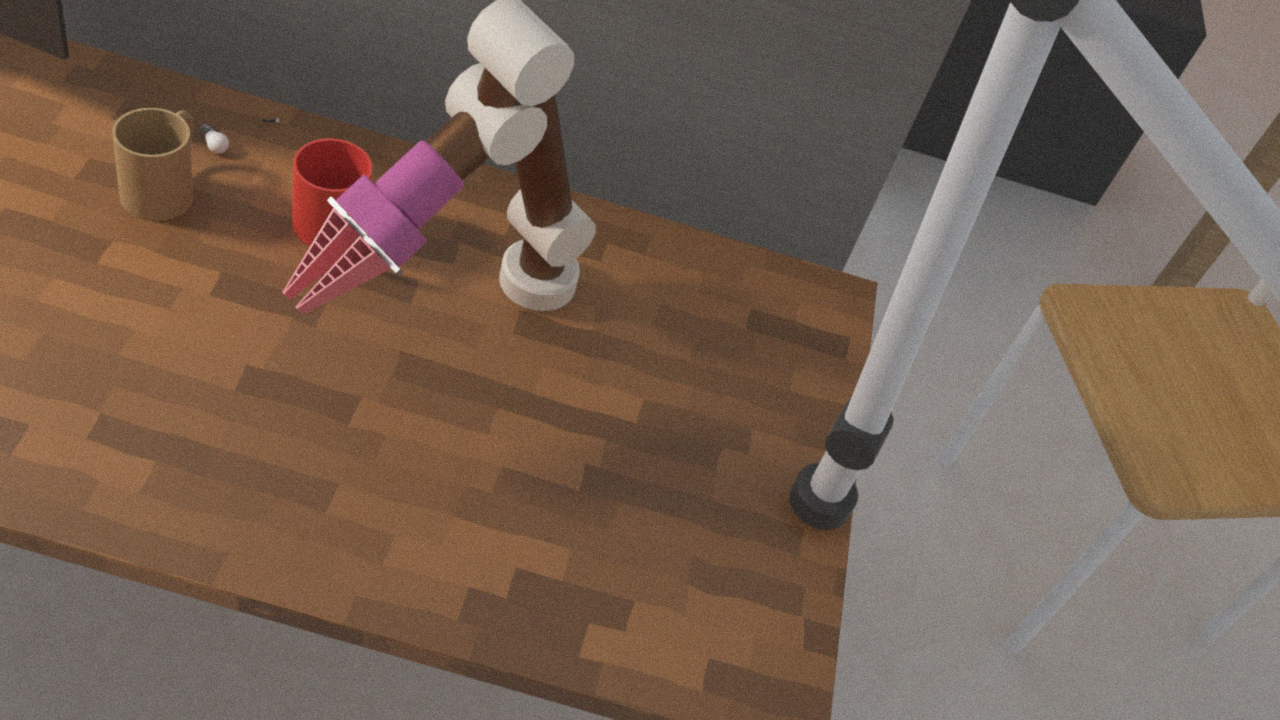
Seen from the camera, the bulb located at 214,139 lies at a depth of 1.56 m.
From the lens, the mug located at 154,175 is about 1.44 m away.
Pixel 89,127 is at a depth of 1.56 m.
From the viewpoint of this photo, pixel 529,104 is 1.23 m away.
